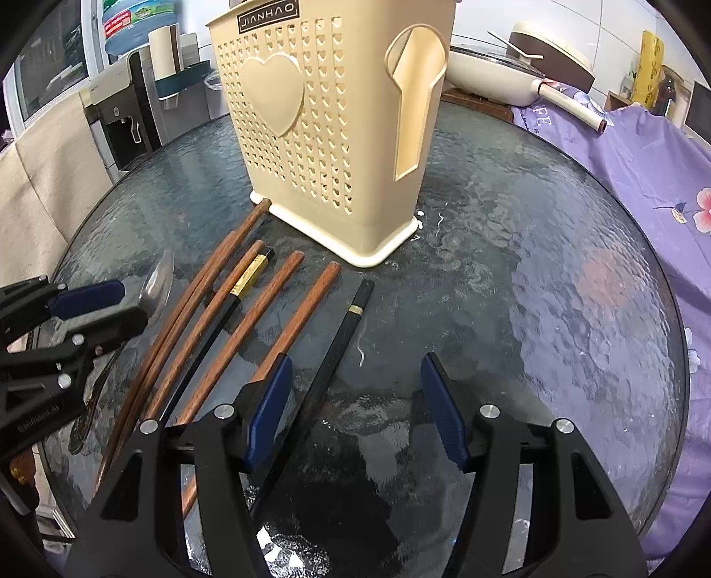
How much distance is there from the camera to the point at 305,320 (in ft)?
0.463

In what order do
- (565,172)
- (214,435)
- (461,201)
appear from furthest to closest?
(565,172)
(461,201)
(214,435)

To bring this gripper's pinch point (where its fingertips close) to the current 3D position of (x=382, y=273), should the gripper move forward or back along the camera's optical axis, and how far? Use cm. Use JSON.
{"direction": "forward", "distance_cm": 3.5}

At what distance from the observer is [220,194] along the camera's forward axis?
22.6 centimetres

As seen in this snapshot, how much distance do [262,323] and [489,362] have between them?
12.5 cm

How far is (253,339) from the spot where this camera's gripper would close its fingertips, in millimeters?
57

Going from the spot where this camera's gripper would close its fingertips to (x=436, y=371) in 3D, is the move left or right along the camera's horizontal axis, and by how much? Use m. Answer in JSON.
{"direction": "right", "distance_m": 0.031}

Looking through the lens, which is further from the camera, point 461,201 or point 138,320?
point 461,201

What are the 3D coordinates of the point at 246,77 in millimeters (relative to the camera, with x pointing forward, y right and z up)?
(111, -62, 118)

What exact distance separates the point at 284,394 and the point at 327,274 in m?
0.075

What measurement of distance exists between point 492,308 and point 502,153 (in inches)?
10.36

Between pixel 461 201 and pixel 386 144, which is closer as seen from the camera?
pixel 386 144

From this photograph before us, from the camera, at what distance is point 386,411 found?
116 millimetres

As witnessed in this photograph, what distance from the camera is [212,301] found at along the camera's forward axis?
5.64 inches

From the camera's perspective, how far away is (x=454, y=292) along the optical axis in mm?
156

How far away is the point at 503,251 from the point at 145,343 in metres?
0.253

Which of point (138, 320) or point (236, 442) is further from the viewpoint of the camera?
point (138, 320)

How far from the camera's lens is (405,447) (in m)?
0.105

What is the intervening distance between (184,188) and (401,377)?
0.920 ft

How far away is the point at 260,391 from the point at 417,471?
2.97 inches

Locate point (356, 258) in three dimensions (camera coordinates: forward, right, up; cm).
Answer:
(16.5, 0.0, 1.7)

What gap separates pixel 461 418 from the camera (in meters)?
0.073

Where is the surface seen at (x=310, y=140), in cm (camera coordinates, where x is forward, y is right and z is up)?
(12.1, -2.3, 7.3)

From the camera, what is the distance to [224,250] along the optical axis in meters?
0.165

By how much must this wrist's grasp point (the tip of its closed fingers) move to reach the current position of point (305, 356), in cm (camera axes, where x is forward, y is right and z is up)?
(0.3, -2.6, 0.2)

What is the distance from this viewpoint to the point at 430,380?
4.05 inches

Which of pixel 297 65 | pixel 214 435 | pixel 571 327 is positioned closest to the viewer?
pixel 214 435
